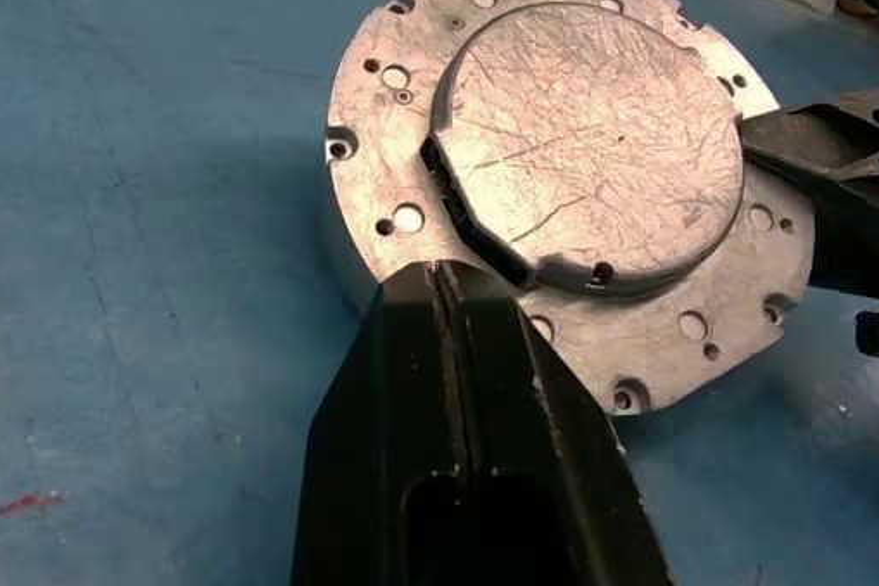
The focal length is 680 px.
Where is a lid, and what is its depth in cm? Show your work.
Position in the image: (586, 142)
Edges: (337, 74), (809, 271)
Size in the image = sqrt((809 - 337)**2 + (271 - 74)**2) = 511 px
Physical size ~ 9.1 cm
Depth = focal length * physical size / size in the image = 680 * 9.1 / 511 = 12.1 cm
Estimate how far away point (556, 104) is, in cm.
11.6
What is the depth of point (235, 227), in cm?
12.7
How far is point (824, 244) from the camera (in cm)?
13.9
